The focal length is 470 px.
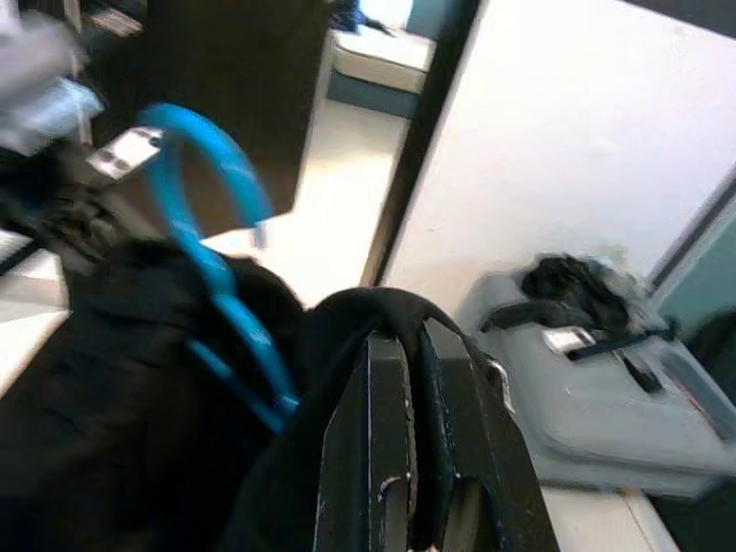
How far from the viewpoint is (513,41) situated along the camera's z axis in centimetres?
92.6

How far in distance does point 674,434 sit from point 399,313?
103.3cm

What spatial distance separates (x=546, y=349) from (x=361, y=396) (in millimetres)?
998

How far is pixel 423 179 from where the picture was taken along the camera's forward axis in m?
1.067

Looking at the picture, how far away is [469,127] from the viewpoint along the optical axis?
1.009 m

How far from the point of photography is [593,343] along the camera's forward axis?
1.015 meters

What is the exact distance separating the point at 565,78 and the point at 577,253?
449 millimetres

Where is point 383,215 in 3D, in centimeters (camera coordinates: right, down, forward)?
(2.5, -13.9, 121.1)

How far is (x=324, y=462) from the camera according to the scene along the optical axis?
0.228 ft

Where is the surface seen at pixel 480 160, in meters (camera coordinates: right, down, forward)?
(0.238, -0.244, 1.050)

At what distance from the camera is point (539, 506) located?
0.207 feet

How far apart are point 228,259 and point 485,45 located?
3.043 feet

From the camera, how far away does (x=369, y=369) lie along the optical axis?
8.0 centimetres

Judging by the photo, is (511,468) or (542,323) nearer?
(511,468)

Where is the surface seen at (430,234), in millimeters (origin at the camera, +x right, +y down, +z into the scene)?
(139, -86, 1145)

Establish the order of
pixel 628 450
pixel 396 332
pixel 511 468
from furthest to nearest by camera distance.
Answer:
1. pixel 628 450
2. pixel 396 332
3. pixel 511 468

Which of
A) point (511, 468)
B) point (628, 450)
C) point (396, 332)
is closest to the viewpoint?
point (511, 468)

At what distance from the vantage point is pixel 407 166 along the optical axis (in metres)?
1.092

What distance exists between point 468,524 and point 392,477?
0.045 ft

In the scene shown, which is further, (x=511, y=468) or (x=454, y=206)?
(x=454, y=206)

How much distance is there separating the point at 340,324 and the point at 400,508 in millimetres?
60

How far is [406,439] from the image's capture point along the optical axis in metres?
0.068

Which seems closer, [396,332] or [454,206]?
[396,332]
